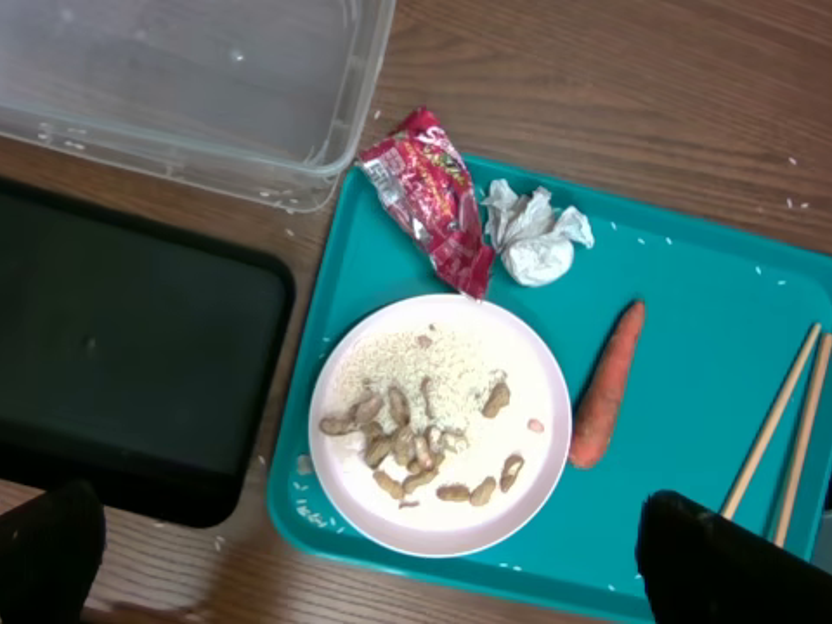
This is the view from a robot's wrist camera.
### If y counts upward from the bottom of the image, does min(y of the red wrapper, y of the carrot) equal the y of the red wrapper?
No.

### Would the carrot be cut away before the middle if you cropped the photo bit by bit from its right side?
Yes.

### Suppose the image were accidentally flipped left-to-right. On which side of centre would the black tray located at 61,323 then be, left or right?
Right.

### Of the two upright gridlines in a rule-of-thirds overlay, which one, right or left, is more distant from the black tray located at 61,323?
Right.

### If the carrot slid straight away from the gripper, which way would it move across this image, right or left?
Right.

